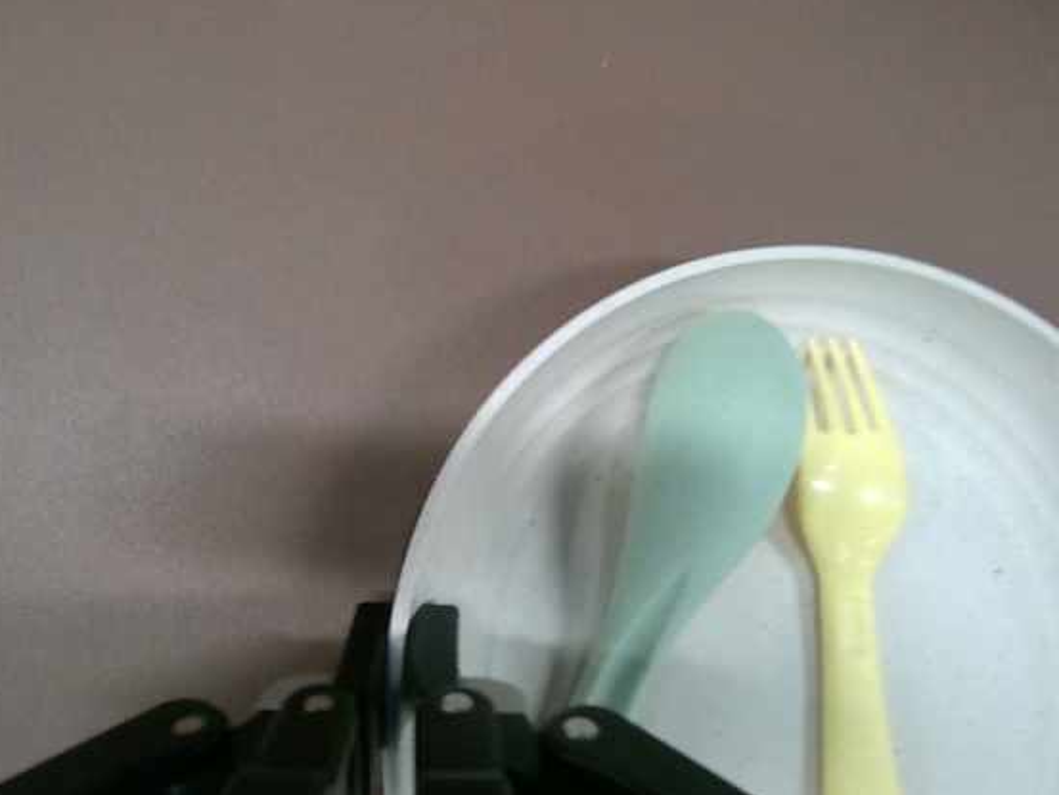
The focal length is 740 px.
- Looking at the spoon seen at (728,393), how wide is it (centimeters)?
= 3.2
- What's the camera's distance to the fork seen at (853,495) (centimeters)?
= 17.8
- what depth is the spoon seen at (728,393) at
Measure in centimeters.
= 17.3
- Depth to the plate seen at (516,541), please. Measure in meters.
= 0.171
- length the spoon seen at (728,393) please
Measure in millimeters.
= 81
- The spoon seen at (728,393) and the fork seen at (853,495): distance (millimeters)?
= 41
